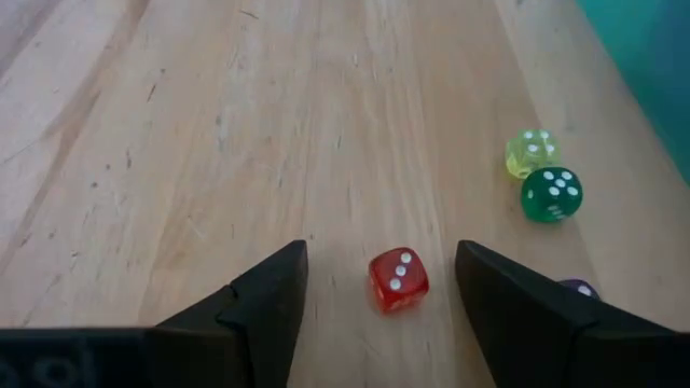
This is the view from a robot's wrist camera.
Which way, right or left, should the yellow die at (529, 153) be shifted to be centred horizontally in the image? Left.
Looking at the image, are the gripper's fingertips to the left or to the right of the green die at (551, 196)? Left.
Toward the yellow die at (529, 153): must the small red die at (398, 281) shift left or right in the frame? Right.
